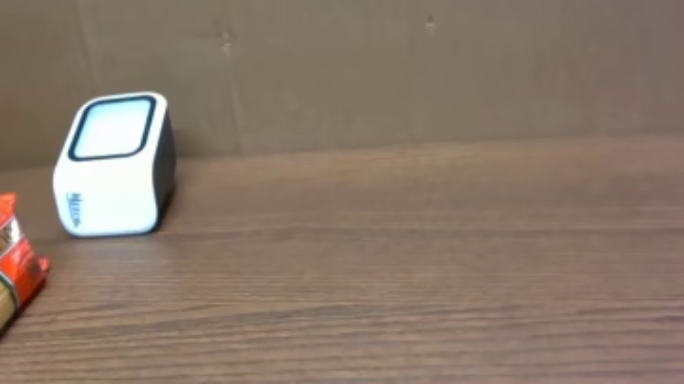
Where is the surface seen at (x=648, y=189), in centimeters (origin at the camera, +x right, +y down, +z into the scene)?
(23.1, -0.2, 51.8)

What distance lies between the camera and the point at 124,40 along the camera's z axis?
606 millimetres

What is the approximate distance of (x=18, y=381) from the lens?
354 mm

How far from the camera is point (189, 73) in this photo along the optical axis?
617 mm

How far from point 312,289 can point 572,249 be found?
178 mm

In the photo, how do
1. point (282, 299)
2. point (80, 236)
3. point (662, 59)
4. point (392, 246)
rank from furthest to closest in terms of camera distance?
point (662, 59) → point (80, 236) → point (392, 246) → point (282, 299)

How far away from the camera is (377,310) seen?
0.401m

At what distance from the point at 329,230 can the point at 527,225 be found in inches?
5.71

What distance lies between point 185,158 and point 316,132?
0.145 m

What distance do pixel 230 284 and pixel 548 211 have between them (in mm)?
246

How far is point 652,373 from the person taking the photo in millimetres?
345

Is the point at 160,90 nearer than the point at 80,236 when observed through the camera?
No

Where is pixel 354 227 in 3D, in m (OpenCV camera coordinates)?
(0.008, 0.028, 0.497)

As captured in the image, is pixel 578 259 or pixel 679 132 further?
pixel 679 132

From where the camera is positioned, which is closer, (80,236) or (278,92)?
(80,236)

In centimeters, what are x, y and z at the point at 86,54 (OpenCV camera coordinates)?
(-26.8, -14.6, 61.5)

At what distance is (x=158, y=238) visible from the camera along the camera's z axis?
50.2cm

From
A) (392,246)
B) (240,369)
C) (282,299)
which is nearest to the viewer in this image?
(240,369)

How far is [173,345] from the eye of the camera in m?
0.380

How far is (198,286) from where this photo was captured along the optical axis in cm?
43.5

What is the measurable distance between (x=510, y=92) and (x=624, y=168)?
4.62 inches

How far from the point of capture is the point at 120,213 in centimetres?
49.9

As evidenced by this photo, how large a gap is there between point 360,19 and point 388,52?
41mm
